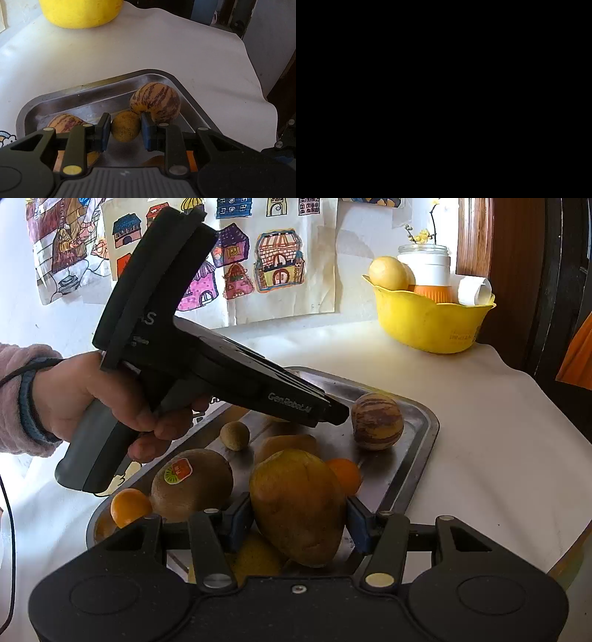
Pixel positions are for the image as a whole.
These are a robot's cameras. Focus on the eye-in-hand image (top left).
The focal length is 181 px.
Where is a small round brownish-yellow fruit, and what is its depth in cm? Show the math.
Location: (125, 125)
Edges: (125, 110), (125, 142)
Span in pixels = 142 - 110 = 32 px
Actual span ≈ 2.7 cm
Depth = focal length × actual span / span in pixels = 181 × 2.7 / 32 = 15.3 cm
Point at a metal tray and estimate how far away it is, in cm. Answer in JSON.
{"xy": [84, 89], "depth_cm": 21.3}
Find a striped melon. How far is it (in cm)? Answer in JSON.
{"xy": [155, 103], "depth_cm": 16.8}
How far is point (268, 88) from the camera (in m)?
0.851
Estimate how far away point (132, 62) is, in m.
0.277
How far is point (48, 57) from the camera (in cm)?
27.0
